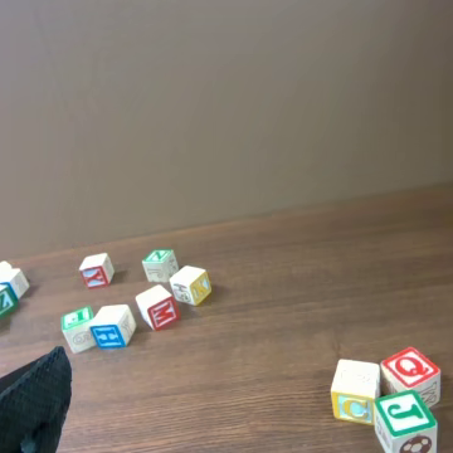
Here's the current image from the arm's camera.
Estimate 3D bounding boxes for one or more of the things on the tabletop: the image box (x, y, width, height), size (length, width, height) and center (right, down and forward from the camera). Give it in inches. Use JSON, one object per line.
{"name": "alphabet letter block", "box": [331, 359, 49, 66], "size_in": [1.2, 1.1, 1.2], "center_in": [3.7, 4.7, 11.2]}

